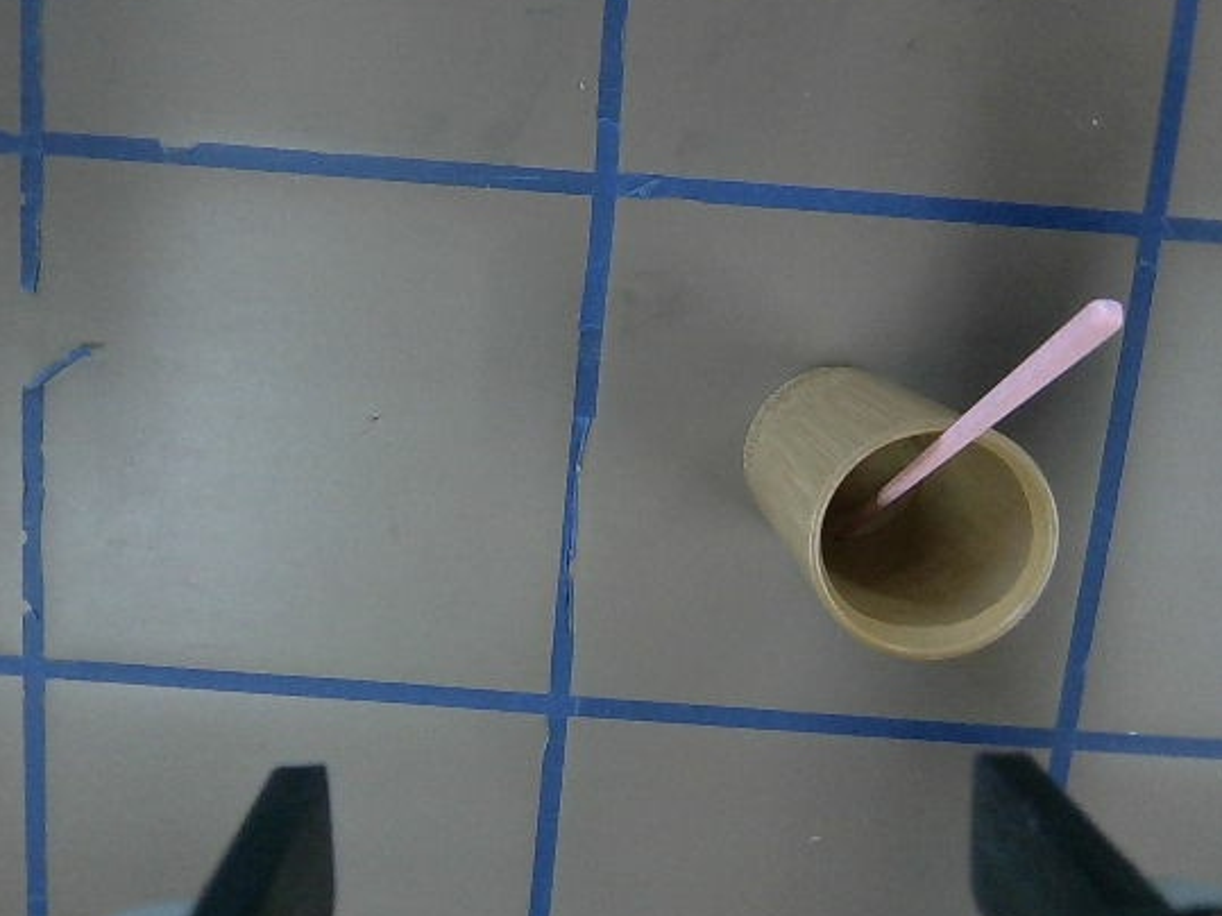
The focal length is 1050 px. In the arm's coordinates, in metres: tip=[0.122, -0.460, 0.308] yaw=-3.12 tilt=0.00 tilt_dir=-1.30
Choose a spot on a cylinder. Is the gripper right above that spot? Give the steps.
Cylinder: pixel (914, 540)
Spot straight below the gripper: (596, 456)
Offset right in the picture: about 0.130 m
Offset up in the picture: about -0.033 m
Picture right, in the arm's axes = (cos(yaw), sin(yaw)) = (cos(-3.12), sin(-3.12)) = (-1.000, -0.022)
Picture up, in the arm's axes = (-sin(yaw), cos(yaw)) = (0.022, -1.000)
Move = offset right * picture right + offset up * picture up = 0.130 * (-1.000, -0.022) + (-0.033) * (0.022, -1.000) = (-0.131, 0.030) m
Goal = tip + move = (0.122, -0.460) + (-0.131, 0.030) = (-0.009, -0.430) m
Length of the move = sqrt((-0.131)^2 + 0.030^2) = 0.134 m
Lined up (within 0.02 m)? 0.134 >= 0.02, so no
